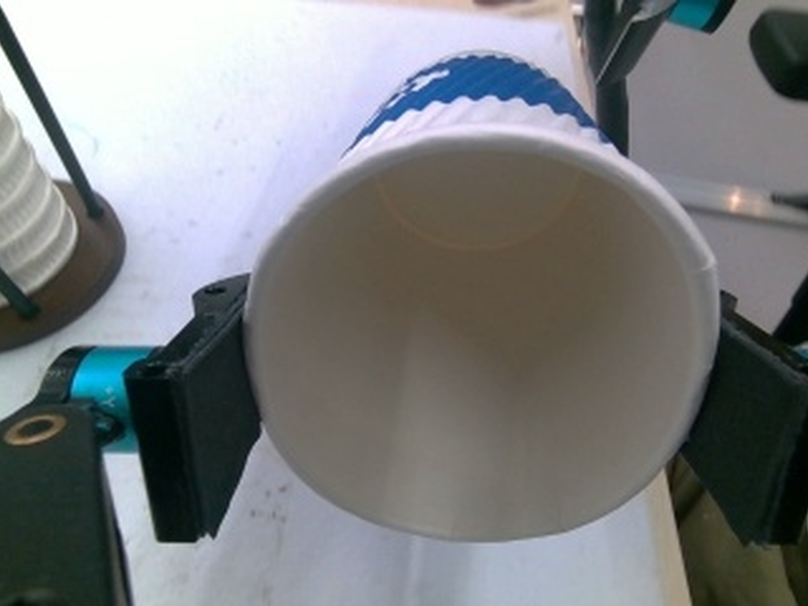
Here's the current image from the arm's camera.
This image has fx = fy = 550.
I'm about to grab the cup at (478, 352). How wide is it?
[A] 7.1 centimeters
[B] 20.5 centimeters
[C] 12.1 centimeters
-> A
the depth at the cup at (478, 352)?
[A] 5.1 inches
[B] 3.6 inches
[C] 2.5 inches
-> A
